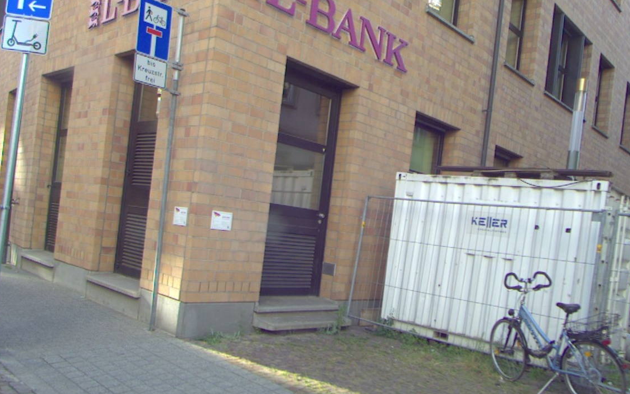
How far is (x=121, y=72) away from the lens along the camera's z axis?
8.52m

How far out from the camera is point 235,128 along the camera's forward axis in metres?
6.79

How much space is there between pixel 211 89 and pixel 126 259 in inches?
129

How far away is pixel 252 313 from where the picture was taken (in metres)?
7.13

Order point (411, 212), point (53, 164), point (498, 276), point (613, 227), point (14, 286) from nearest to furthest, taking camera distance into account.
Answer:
point (613, 227)
point (498, 276)
point (411, 212)
point (14, 286)
point (53, 164)

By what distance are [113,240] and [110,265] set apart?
385mm

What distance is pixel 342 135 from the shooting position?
8.59 metres

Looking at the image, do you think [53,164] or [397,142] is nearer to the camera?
[397,142]

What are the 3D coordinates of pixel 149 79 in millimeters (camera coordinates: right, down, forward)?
(-1892, -1286, 6489)

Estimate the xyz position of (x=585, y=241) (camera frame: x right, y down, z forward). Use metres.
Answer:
(3.28, 0.52, 6.55)

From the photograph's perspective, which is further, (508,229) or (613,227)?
(508,229)

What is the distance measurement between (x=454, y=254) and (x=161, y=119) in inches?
170

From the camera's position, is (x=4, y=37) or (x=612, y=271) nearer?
(x=4, y=37)

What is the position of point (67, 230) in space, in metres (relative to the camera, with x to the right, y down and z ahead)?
(-4.05, 0.54, 9.15)

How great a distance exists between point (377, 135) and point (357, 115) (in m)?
0.50

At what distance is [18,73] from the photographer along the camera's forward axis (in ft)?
40.7

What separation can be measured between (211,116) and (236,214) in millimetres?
1173

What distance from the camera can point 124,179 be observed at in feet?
28.3

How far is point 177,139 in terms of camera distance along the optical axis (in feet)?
22.8

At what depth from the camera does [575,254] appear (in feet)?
21.7

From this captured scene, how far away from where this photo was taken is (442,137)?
1068 cm

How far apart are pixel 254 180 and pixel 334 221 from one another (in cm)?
187

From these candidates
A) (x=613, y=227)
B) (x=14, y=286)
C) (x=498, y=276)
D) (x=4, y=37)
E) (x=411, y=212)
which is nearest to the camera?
(x=4, y=37)
